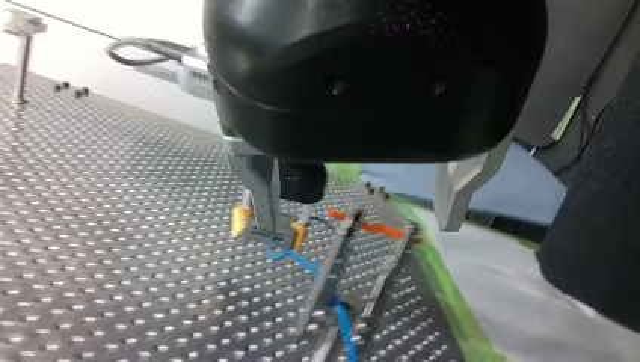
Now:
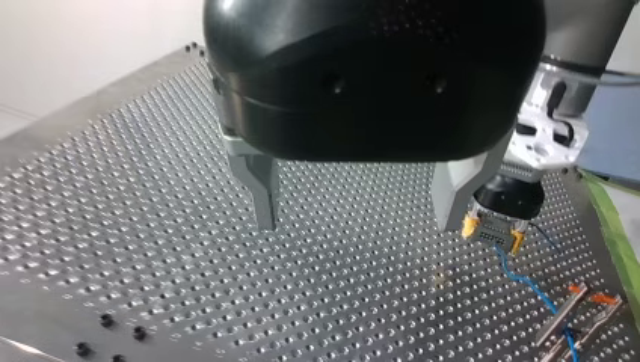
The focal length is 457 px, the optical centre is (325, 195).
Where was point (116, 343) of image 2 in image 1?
out of view
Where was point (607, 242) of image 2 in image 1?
[417, 252]
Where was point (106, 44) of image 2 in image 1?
out of view
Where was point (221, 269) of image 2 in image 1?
out of view
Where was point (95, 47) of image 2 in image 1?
out of view
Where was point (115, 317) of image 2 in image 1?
out of view
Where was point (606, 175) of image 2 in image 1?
[412, 197]
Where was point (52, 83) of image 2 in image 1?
out of view
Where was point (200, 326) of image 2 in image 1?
out of view
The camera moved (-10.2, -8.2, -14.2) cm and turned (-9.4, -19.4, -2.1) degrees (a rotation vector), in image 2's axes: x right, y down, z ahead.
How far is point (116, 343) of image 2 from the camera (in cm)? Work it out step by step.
In image 1: out of view, so can't triangulate
Estimated depth ≈ 37.0 cm
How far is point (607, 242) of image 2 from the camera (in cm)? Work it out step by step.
In image 1: (417, 252)
Lens distortion: small
Without the rotation = (417, 252) rotated by (9.4, 19.4, 2.1) degrees = (595, 186)
Disparity in y = 186 - 242 = -56 px
Pixels from centre = 186 - 195 = -9 px
Depth = (focal length × move down - pixels from centre × move ahead) / disparity = (457 × (-8.2) - (-9) × (-14.2)) / (-56) = (-3747.4 - 127.8) / (-56) = -3875.2 / (-56) = 69.2 cm
